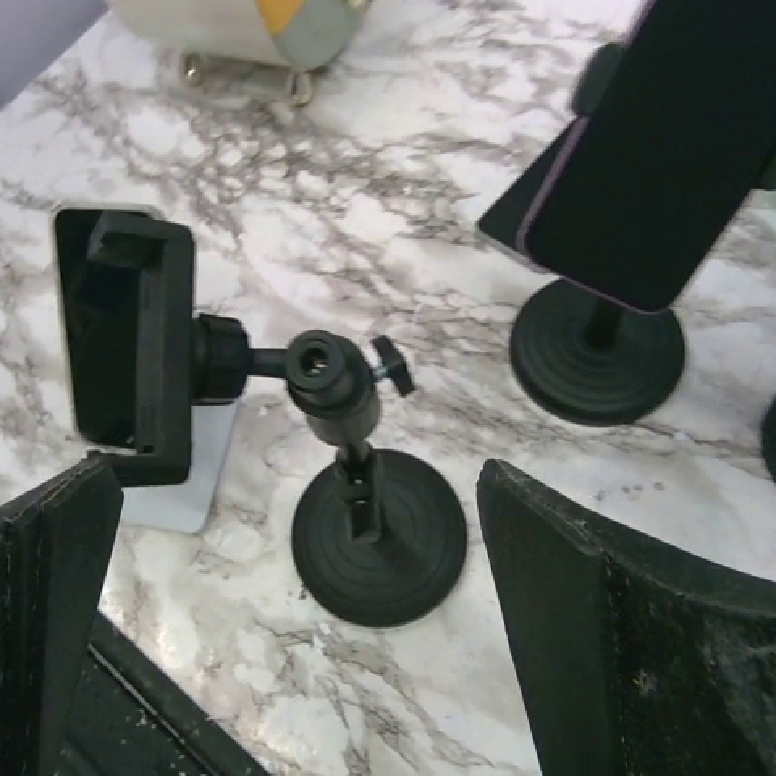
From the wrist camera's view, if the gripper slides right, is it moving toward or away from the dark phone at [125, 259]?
away from
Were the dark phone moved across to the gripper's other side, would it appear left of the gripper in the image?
no
